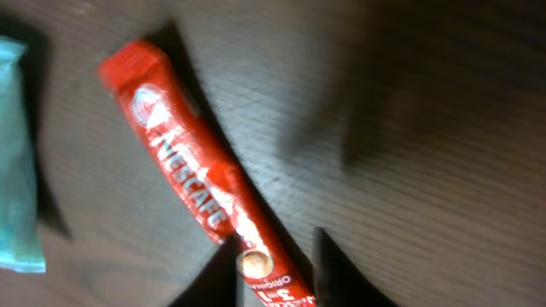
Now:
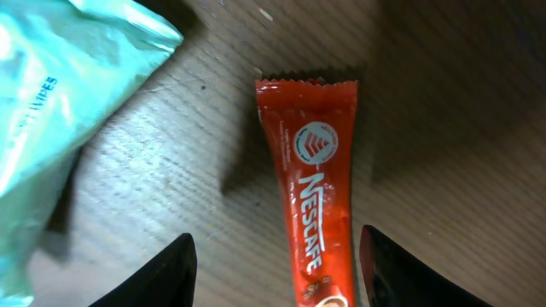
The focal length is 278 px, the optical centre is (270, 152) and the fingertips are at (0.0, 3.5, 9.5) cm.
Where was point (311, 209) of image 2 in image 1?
[180, 167]
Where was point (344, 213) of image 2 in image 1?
[230, 167]
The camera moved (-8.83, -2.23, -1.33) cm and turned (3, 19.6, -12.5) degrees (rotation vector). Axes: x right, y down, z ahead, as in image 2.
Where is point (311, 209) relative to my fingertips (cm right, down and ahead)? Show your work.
Same point in image 1: (180, 167)
Lens distortion: small
With the camera's turn undone = (180, 167) rotated by (-3, -19.6, 12.5) degrees = (53, 150)
Parallax in x = 53 - 311 = -258 px
Pixels from centre = 53 - 270 = -217 px
Depth = (focal length * move right - pixels from centre * move ahead) / parallax = (278 * (-8.83) - (-217) * (-1.33)) / (-258) = (-2454.74 - 288.61) / (-258) = -2743.35 / (-258) = 10.6 cm
Right of the camera = (x - centre x) * depth / focal length = (311 - 270) * 10.6 / 278 = 1.6 cm
Down from the camera = (y - centre y) * depth / focal length = (209 - 152) * 10.6 / 278 = 2.2 cm
Offset = (right, down, depth) - fingertips = (1.6, 2.2, 10.6) - (0.0, 3.5, 9.5) = (1.6, -1.3, 1.1) cm
Would the fingertips close on that exact spot? no
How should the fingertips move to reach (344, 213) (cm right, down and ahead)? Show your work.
Same point in image 1: (230, 167)
Lens distortion: small
With the camera's turn undone = (230, 167) rotated by (-3, -19.6, 12.5) degrees = (119, 163)
Parallax in x = 119 - 344 = -225 px
Pixels from centre = 119 - 270 = -151 px
Depth = (focal length * move right - pixels from centre * move ahead) / parallax = (278 * (-8.83) - (-151) * (-1.33)) / (-225) = (-2454.74 - 200.83) / (-225) = -2655.57 / (-225) = 11.8 cm
Right of the camera = (x - centre x) * depth / focal length = (344 - 270) * 11.8 / 278 = 3.1 cm
Down from the camera = (y - centre y) * depth / focal length = (213 - 152) * 11.8 / 278 = 2.6 cm
Offset = (right, down, depth) - fingertips = (3.1, 2.6, 11.8) - (0.0, 3.5, 9.5) = (3.1, -0.9, 2.3) cm
Would the fingertips close on that exact spot? no
